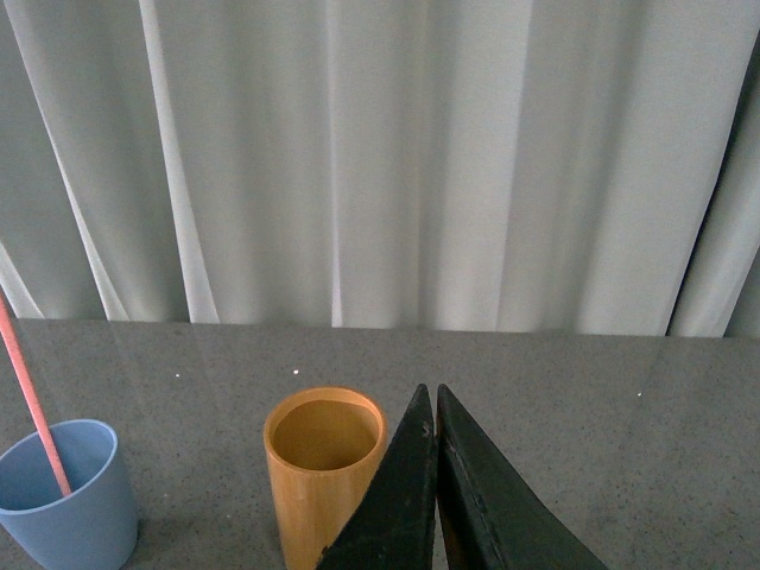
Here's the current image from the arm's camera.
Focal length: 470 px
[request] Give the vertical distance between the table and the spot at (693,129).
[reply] 26.7 cm
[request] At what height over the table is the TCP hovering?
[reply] 29.3 cm
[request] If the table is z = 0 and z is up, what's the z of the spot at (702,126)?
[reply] 27.0 cm
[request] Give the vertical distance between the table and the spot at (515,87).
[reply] 30.9 cm
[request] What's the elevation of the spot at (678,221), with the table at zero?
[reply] 16.1 cm
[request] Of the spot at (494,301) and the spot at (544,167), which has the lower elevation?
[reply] the spot at (494,301)
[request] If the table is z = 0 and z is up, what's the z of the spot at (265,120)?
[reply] 26.8 cm
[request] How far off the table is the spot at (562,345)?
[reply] 0.0 cm
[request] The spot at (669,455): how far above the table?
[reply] 0.0 cm
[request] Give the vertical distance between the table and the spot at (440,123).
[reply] 26.7 cm
